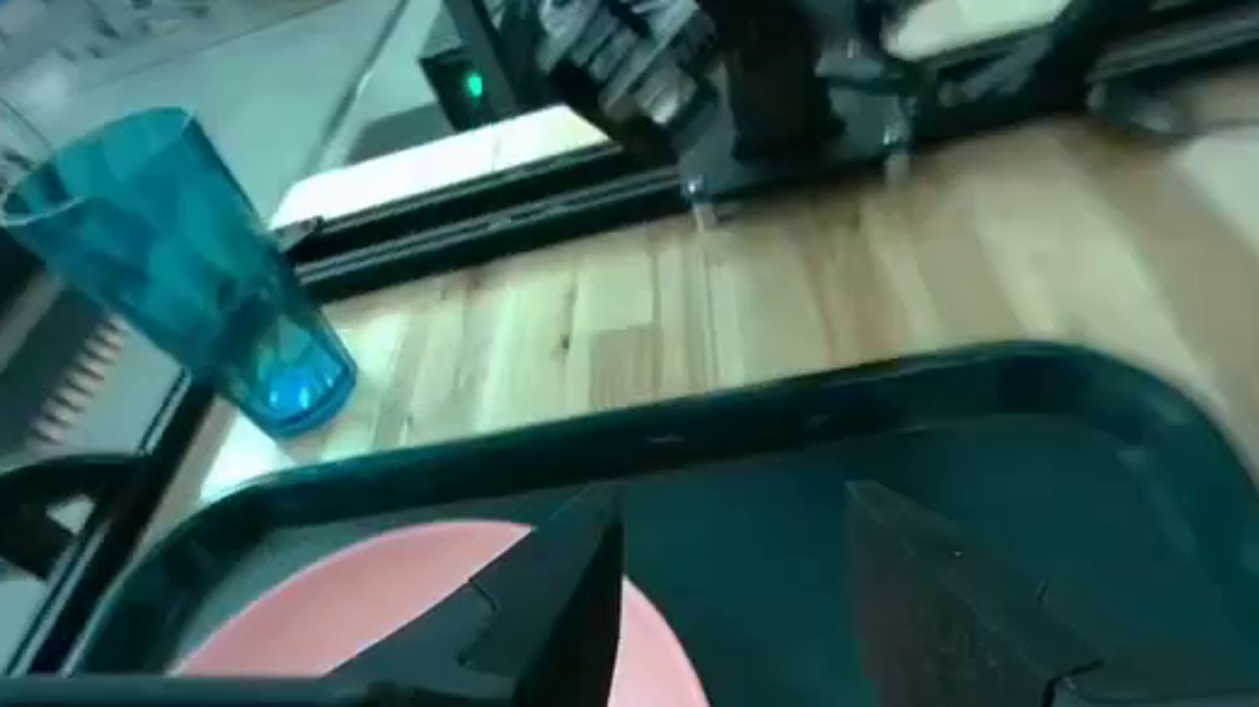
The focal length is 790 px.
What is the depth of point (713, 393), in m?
0.339
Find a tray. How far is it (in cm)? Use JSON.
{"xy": [1078, 470], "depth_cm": 29.1}
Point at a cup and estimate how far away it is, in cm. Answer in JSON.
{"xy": [129, 211], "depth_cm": 32.6}
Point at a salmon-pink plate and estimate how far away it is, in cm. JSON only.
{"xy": [340, 606], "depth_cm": 31.8}
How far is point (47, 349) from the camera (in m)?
2.444
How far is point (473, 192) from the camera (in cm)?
52.0
